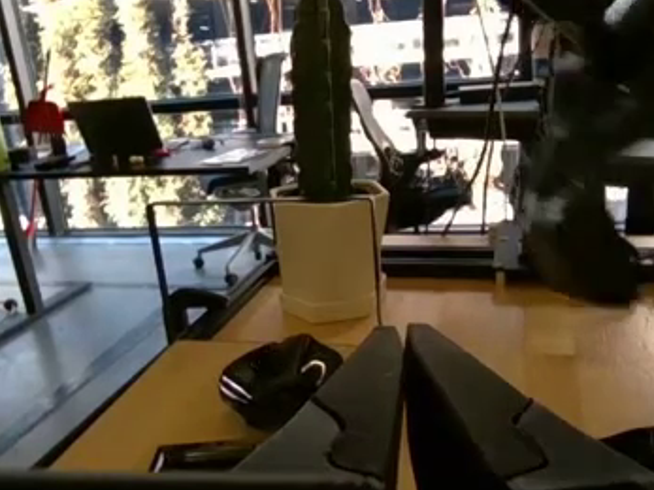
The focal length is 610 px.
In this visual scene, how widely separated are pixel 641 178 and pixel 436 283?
55.2 cm

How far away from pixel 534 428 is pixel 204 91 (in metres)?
3.626

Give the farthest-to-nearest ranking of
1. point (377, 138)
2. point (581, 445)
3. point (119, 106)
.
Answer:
point (377, 138)
point (119, 106)
point (581, 445)

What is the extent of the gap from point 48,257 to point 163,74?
53.05 inches

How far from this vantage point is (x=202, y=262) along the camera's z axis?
3.322 metres

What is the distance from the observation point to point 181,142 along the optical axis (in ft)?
8.954

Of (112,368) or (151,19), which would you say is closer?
(112,368)

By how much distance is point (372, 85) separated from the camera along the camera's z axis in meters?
3.271

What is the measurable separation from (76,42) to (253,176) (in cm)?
207.8

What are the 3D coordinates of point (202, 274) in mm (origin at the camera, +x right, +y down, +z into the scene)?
(-641, 151, 3180)

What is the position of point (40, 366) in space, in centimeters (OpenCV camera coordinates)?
(-118.4, 50.3, 255.3)

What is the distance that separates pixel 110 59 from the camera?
356.1cm

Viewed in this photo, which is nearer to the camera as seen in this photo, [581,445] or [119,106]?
[581,445]

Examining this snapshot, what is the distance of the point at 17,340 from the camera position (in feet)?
9.257

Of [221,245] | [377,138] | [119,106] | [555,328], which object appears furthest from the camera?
[221,245]

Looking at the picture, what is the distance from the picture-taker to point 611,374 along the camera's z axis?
54.2cm

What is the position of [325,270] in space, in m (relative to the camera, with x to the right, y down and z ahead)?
(-0.002, 0.028, 0.678)

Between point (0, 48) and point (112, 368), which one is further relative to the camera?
point (0, 48)

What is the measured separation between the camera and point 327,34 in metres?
0.609

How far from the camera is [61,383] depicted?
7.867 ft

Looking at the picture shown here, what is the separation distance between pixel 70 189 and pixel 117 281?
84.1 cm

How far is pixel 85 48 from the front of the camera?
3.571 metres

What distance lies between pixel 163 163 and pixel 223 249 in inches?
48.23
